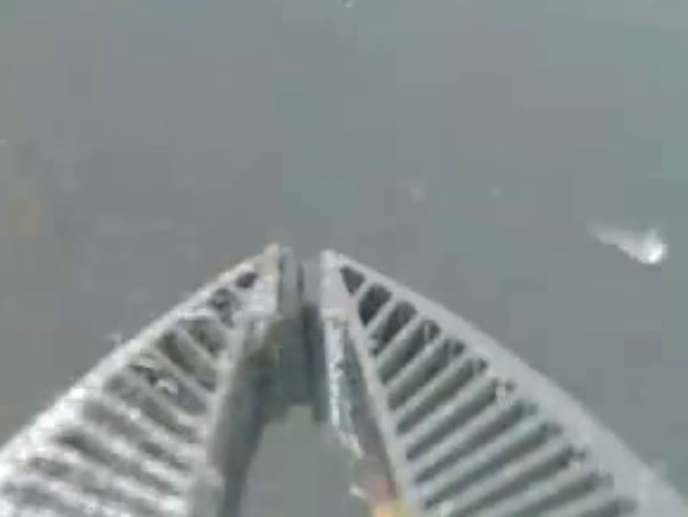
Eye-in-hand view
1. From this vantage point, how far off is the spot at pixel (x=134, y=432)?
Depth: 10 centimetres.
2. How far is it from the spot at pixel (x=134, y=432) over to the spot at pixel (x=309, y=1)?
roughly 32 centimetres
3. With the spot at pixel (x=228, y=359) as zero, what's the depth of the spot at pixel (x=478, y=302)?
Something like 20 centimetres.
4. Distance between the spot at pixel (x=599, y=169) and the spot at pixel (x=511, y=81) please
Around 5 centimetres, point to point.
5. Estimate the distance between the camera and the spot at pixel (x=511, y=81).
It's about 38 centimetres away.
6. For this image, determine the depth of the spot at pixel (x=181, y=342).
Maybe 11 centimetres.
